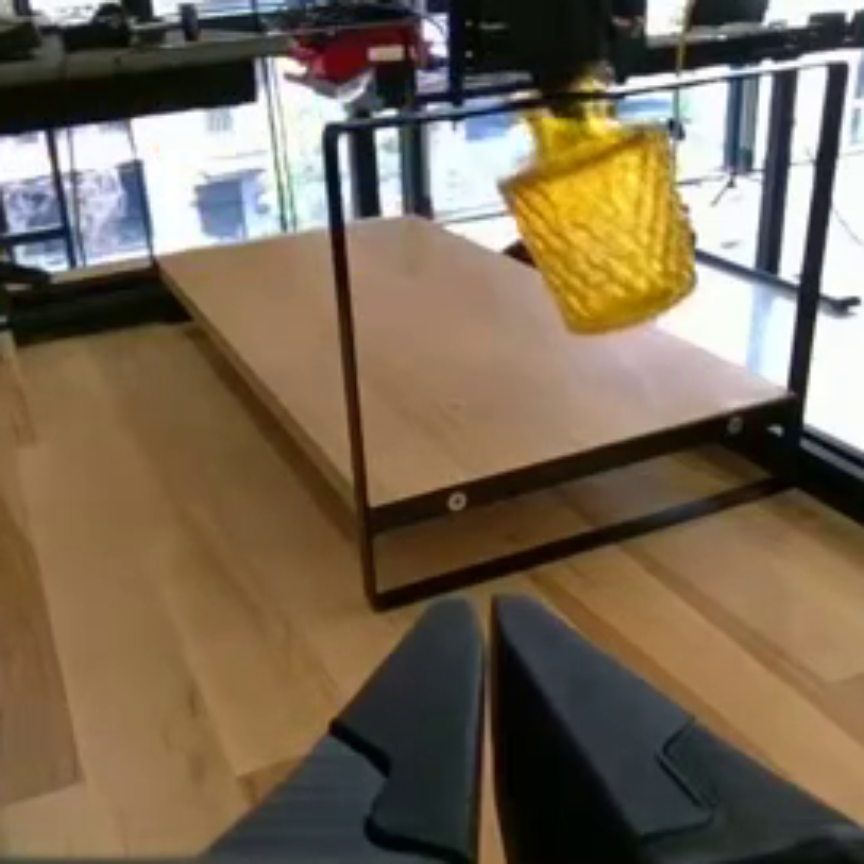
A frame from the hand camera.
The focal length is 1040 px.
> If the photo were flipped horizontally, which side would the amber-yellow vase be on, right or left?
left
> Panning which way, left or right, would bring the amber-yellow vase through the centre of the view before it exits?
right
